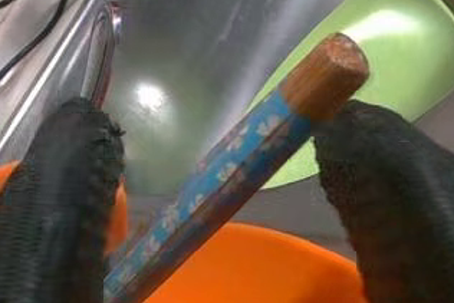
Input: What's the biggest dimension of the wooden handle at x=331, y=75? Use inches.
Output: Roughly 0.5 inches.
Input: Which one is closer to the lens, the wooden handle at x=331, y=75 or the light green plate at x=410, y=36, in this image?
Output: The wooden handle.
